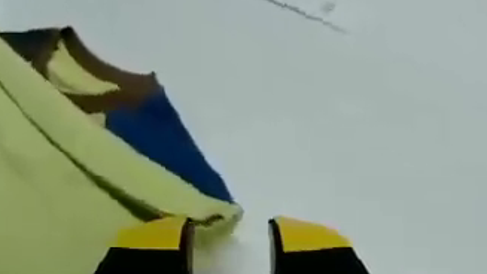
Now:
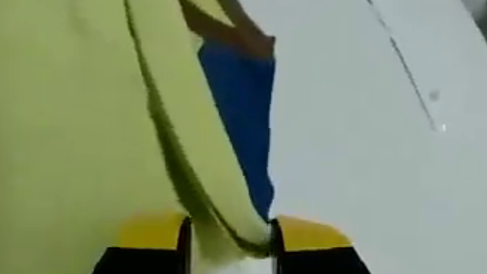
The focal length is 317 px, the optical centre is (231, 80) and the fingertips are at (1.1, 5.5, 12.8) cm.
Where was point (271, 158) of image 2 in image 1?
[206, 157]
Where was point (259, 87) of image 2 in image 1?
[164, 116]
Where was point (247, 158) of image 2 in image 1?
[187, 171]
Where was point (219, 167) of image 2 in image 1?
[167, 191]
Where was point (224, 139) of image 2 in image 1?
[156, 168]
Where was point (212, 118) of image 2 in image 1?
[139, 160]
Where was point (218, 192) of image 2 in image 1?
[175, 207]
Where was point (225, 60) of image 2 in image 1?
[128, 116]
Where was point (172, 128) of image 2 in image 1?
[115, 186]
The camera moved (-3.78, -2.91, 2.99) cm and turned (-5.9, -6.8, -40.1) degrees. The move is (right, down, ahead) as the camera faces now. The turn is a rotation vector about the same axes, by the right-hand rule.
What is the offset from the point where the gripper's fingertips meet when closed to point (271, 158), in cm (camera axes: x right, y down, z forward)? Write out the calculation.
Match in image 1: (206, 157)
Lens distortion: small
With the camera's turn undone = (206, 157) rotated by (5.9, 6.8, 40.1) degrees = (209, 104)
Parallax in x = 209 - 271 = -62 px
Pixels from centre = 209 - 231 = -22 px
Depth = (focal length * move right - pixels from centre * move ahead) / parallax = (317 * (-3.78) - (-22) * 2.99) / (-62) = (-1198.26 - (-65.78)) / (-62) = -1132.48 / (-62) = 18.3 cm
Right of the camera ≈ 2.4 cm
Down from the camera ≈ 4.6 cm
From the fingertips = (right, down, depth) - fingertips = (2.4, 4.6, 18.3) - (1.1, 5.5, 12.8) = (1.3, -0.9, 5.5) cm
Between the fingers? no
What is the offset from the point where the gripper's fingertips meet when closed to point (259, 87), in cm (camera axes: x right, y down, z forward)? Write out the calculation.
Match in image 1: (164, 116)
Lens distortion: small
With the camera's turn undone = (164, 116) rotated by (5.9, 6.8, 40.1) degrees = (203, 47)
Parallax in x = 203 - 259 = -56 px
Pixels from centre = 203 - 231 = -28 px
Depth = (focal length * move right - pixels from centre * move ahead) / parallax = (317 * (-3.78) - (-28) * 2.99) / (-56) = (-1198.26 - (-83.72)) / (-56) = -1114.54 / (-56) = 19.9 cm
Right of the camera = (x - centre x) * depth / focal length = (259 - 231) * 19.9 / 317 = 1.8 cm
Down from the camera = (y - centre y) * depth / focal length = (87 - 80) * 19.9 / 317 = 0.4 cm
From the fingertips = (right, down, depth) - fingertips = (1.8, 0.4, 19.9) - (1.1, 5.5, 12.8) = (0.7, -5.1, 7.1) cm
Between the fingers? no
